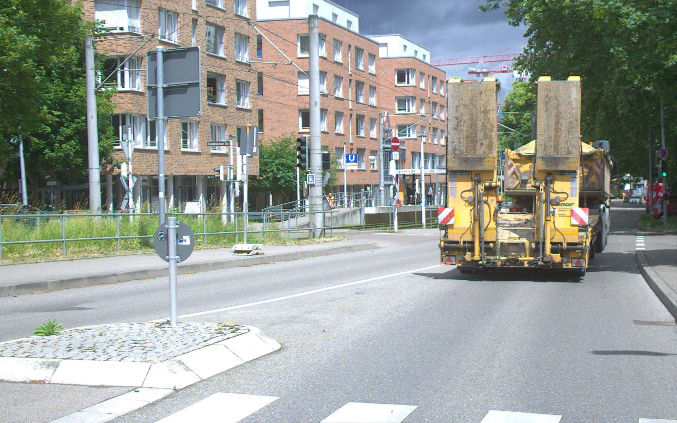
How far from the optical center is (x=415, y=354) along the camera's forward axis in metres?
11.6

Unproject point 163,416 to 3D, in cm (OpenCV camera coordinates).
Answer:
(-118, 142, 827)

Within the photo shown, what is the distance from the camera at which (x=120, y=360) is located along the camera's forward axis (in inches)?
387

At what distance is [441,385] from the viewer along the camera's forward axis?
9.79 metres

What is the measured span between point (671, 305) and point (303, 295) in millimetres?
5375

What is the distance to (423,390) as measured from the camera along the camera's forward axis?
9.48 meters

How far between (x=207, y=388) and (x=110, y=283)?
1072 centimetres

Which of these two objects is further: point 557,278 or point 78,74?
point 78,74

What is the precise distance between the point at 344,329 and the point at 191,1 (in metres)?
52.2

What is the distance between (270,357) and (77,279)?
8.43 metres

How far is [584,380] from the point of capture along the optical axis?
33.7 ft

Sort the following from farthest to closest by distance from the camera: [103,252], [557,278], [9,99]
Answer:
[9,99]
[103,252]
[557,278]

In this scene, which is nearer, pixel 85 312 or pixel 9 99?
pixel 85 312

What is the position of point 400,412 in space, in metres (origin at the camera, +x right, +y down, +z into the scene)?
(0.45, 1.45, 8.57)

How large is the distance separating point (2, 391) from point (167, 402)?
55.2 inches

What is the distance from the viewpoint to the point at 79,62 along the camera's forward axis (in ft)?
172

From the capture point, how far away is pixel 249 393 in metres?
9.09

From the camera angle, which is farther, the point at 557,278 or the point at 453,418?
the point at 557,278

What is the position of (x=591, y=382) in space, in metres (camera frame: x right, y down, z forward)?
(2.11, 1.44, 9.99)

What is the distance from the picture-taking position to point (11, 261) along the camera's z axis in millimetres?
22152

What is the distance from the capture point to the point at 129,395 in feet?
29.4

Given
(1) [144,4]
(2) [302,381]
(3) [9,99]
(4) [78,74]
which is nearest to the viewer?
(2) [302,381]

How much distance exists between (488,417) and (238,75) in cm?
6310
